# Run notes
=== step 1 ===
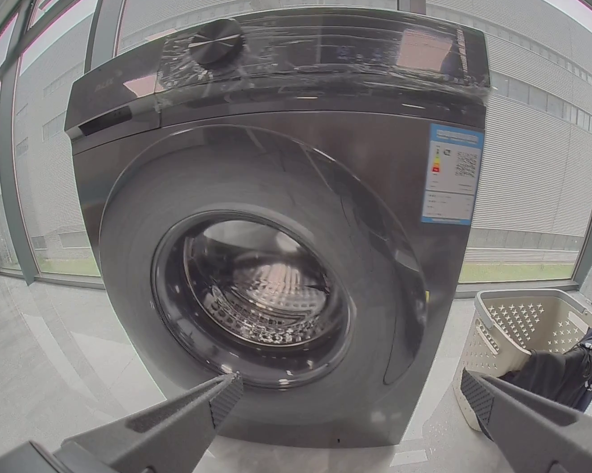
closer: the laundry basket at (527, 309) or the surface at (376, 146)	surface at (376, 146)
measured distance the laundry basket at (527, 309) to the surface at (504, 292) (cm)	13.2
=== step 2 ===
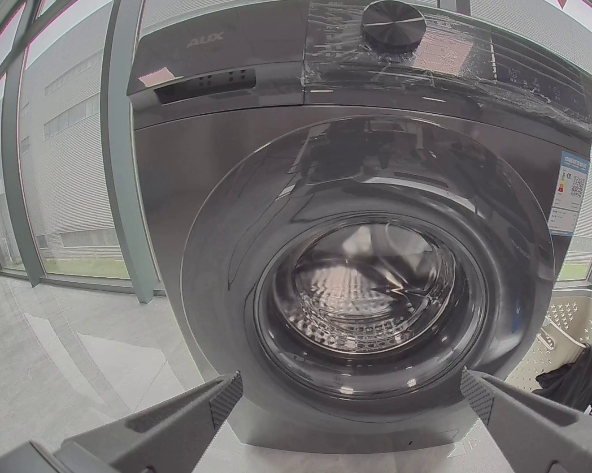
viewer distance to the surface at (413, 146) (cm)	17.3
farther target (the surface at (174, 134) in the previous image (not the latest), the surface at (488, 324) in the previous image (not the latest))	surface at (488, 324) in the previous image (not the latest)
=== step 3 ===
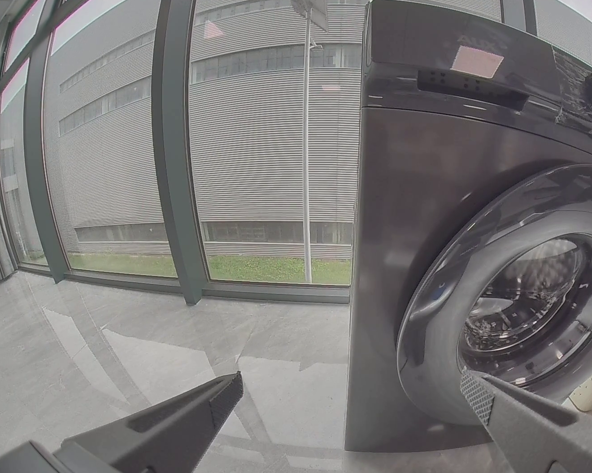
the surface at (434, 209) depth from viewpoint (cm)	21.3
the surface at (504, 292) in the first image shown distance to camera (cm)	47.3
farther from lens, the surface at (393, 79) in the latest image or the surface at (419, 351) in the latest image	surface at (419, 351) in the latest image
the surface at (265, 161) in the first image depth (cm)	21.6
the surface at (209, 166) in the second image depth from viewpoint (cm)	24.6
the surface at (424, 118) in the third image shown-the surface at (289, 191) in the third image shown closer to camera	surface at (424, 118) in the third image shown
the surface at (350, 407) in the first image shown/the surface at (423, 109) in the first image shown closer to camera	surface at (423, 109) in the first image shown
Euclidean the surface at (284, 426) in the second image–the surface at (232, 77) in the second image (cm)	57.5
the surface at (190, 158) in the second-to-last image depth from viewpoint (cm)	24.7
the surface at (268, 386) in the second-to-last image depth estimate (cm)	31.6
